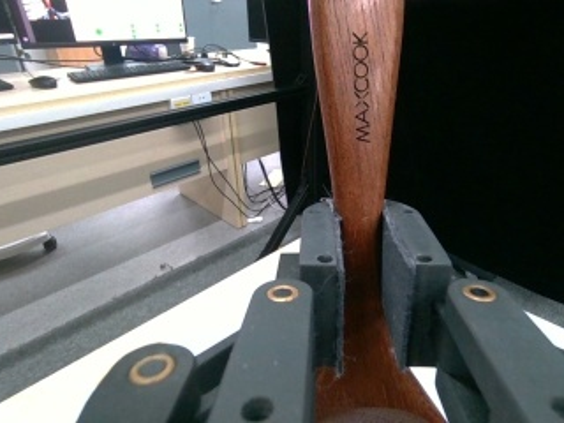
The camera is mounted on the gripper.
- Work out whether the spot at 55,161 or the spot at 200,148 is the more distant one.
- The spot at 200,148
- Between the spot at 131,140 and the spot at 501,192, which is at greater depth?
- The spot at 131,140
- Depth of the spot at 467,184 from the viewer?
- 116.5 centimeters
- How much distance separates the camera from the spot at 474,157?
- 111.3 centimeters
- Compute the depth of the spot at 439,129 in camera coordinates.
- 115.9 centimeters
- Estimate how far the spot at 200,148 lies from the spot at 55,161 in the physical scene.
- 52.2 centimeters
